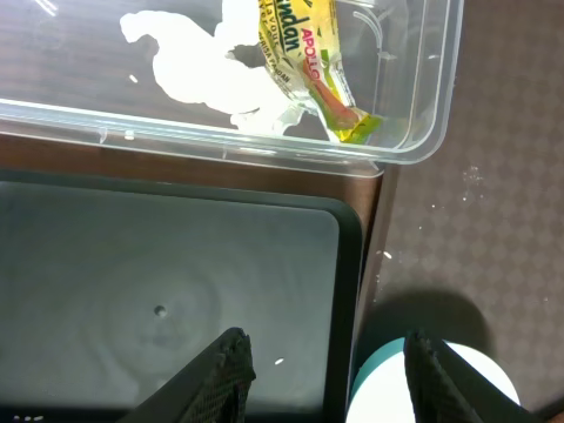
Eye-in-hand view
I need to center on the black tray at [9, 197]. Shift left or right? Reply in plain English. With respect to the fingers, the black tray at [9, 197] is located on the left.
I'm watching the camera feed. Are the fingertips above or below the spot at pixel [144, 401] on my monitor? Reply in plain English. In the shot, the fingertips are above the spot at pixel [144, 401].
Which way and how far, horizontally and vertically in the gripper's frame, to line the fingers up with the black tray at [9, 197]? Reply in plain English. In the tool frame, pointing the fingers straight at the black tray at [9, 197] calls for a shift of 0.216 m to the left and 0.033 m down.
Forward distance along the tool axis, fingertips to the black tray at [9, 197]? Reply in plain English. In the gripper's forward direction, the gap from the tips to the black tray at [9, 197] measures 0.166 m.
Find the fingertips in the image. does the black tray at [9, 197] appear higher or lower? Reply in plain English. In the image, the black tray at [9, 197] appears higher than the fingertips.
